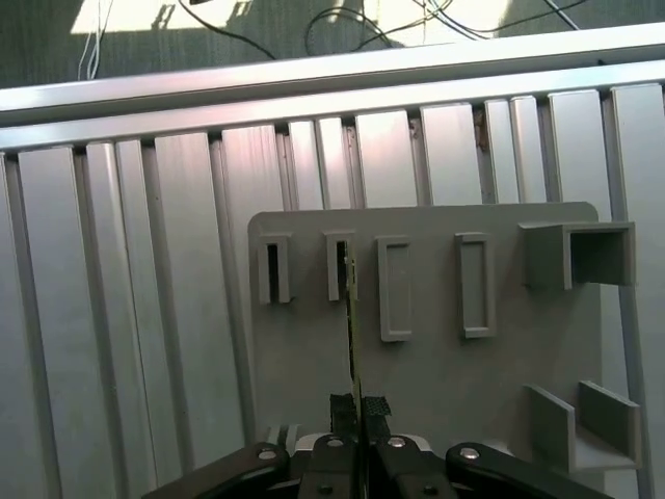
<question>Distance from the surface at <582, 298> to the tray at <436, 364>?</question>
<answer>approx. 0.095 metres</answer>
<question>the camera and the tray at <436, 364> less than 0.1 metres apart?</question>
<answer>nope</answer>
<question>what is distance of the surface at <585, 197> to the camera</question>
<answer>approx. 0.248 metres</answer>
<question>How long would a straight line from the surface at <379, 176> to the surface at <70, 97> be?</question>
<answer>approx. 0.186 metres</answer>
